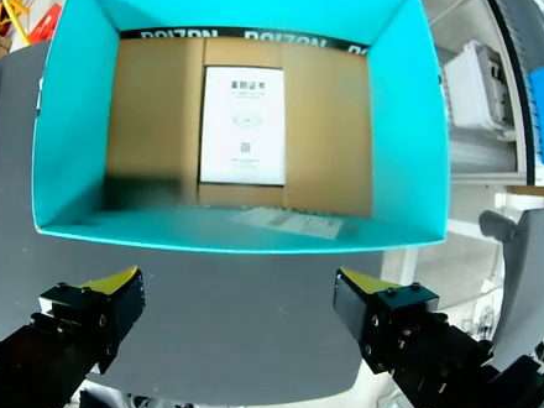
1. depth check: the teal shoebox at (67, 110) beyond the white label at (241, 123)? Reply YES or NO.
NO
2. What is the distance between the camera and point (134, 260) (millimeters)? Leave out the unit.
337
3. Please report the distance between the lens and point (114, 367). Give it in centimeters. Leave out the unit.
34.7
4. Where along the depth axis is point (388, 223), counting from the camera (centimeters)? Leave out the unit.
30.6
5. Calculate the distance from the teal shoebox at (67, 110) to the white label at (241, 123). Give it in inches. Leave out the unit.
8.8
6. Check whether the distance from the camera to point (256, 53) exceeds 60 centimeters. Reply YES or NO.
NO
